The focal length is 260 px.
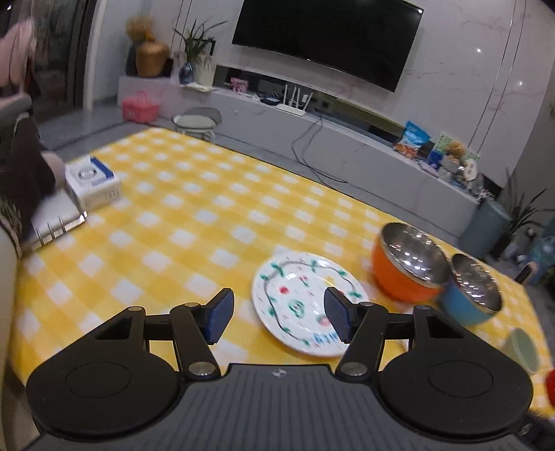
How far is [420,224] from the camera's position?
1507 mm

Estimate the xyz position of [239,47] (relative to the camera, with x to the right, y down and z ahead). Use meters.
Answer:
(-0.286, -1.371, 1.555)

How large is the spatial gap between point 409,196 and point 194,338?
5.714 ft

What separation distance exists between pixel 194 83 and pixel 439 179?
1.893m

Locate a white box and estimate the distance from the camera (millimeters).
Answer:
(93, 184), 299 millimeters

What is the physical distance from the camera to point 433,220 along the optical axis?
1556mm

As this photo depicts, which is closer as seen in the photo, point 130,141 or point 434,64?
point 130,141

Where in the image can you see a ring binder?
(59,219)

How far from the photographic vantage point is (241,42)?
4.782 ft

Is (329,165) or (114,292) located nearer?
(114,292)

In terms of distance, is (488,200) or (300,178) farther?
(488,200)

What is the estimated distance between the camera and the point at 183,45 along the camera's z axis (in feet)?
5.264

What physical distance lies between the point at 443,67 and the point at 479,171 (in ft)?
2.654

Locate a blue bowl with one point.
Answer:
(472, 295)

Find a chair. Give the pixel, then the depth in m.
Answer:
(196, 121), 1.263 m

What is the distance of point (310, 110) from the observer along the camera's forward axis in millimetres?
1673

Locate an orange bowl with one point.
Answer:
[406, 267]

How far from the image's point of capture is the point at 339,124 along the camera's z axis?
1.638m

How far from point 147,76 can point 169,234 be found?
2122 millimetres

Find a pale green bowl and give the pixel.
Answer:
[520,347]

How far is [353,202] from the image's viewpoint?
527mm

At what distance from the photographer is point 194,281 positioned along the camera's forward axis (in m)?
0.272

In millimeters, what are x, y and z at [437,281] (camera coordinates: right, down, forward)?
(219, 67, 301)
